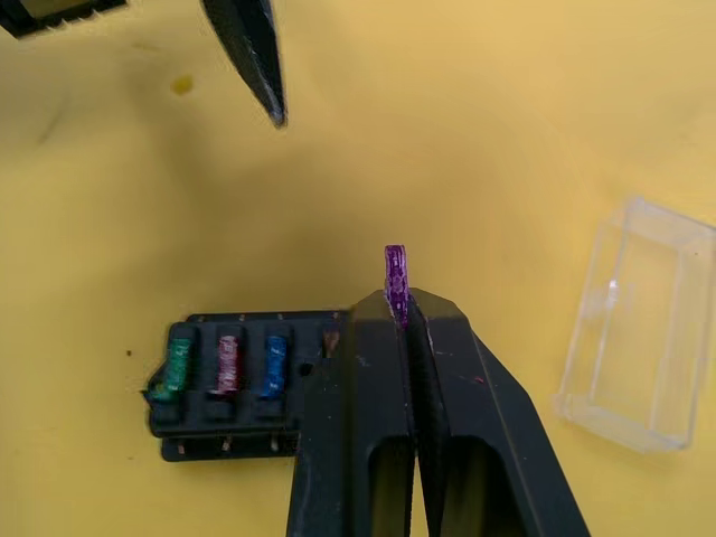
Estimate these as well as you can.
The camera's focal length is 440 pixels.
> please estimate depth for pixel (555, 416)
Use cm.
16.0
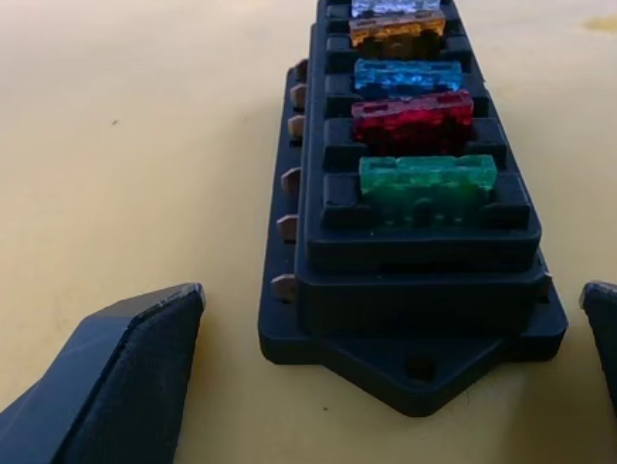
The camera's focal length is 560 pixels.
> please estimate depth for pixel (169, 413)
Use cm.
8.8
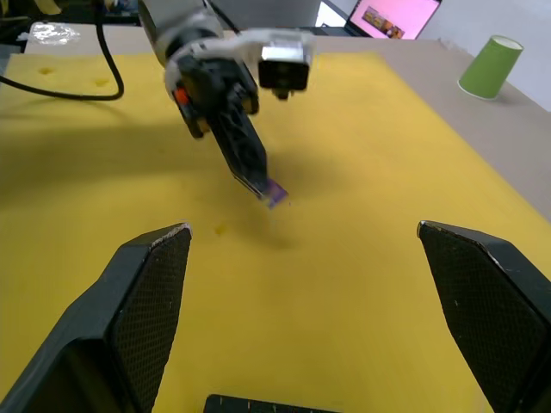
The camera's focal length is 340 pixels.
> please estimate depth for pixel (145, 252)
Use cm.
7.2
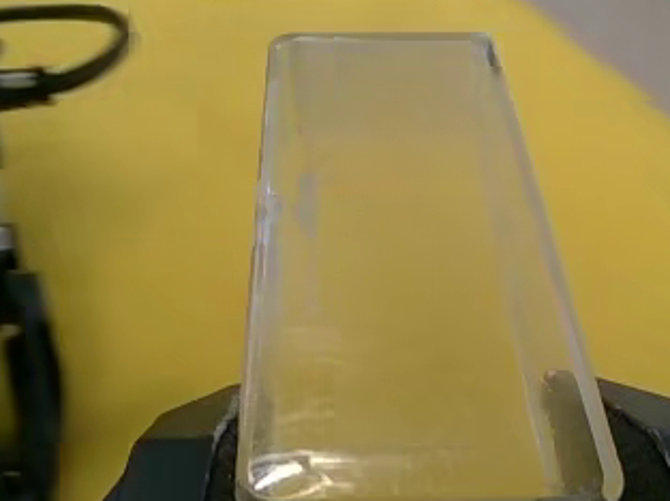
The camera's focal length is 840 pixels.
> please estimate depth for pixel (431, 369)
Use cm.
9.3
